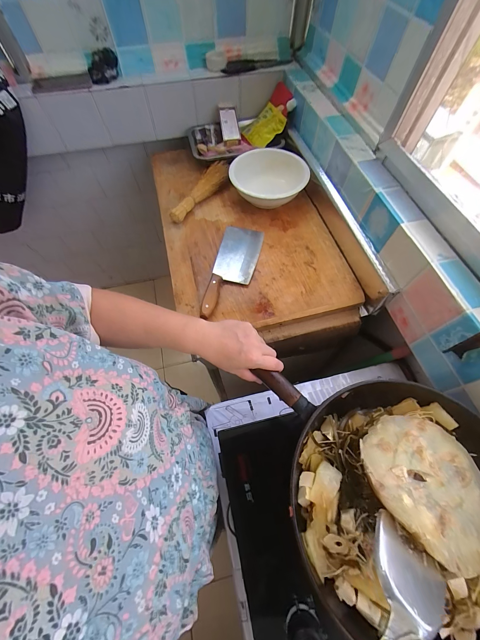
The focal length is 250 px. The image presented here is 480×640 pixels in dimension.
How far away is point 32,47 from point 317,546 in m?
1.201

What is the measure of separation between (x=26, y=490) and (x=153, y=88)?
37.27 inches

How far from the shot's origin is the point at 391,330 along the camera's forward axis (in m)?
0.715

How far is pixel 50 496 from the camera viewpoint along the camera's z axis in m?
0.179

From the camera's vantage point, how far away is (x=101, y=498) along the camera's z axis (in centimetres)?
21.0

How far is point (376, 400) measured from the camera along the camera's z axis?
430mm

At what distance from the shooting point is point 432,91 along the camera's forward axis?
18.20 inches

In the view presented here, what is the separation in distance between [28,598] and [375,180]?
2.445 feet

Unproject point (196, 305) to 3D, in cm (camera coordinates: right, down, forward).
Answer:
(-10.2, -3.4, 58.2)

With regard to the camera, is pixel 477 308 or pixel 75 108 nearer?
pixel 477 308

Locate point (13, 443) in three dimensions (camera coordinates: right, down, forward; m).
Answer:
(-0.159, 0.087, 0.176)

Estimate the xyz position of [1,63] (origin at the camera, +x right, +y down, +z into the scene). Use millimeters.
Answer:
(-590, -634, 620)

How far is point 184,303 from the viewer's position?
585 mm

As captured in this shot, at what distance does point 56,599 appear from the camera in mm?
168

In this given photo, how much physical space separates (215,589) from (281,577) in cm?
92.6

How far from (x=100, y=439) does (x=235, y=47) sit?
1.098 metres

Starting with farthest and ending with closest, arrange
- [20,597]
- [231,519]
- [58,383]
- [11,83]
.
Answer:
[11,83] > [231,519] > [58,383] > [20,597]

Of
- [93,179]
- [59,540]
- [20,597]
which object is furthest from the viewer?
[93,179]

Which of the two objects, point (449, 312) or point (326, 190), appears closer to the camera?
point (449, 312)

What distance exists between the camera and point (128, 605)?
195mm

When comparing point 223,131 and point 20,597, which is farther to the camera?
point 223,131

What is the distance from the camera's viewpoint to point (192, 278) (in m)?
0.630

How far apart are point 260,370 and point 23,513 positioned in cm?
29.1
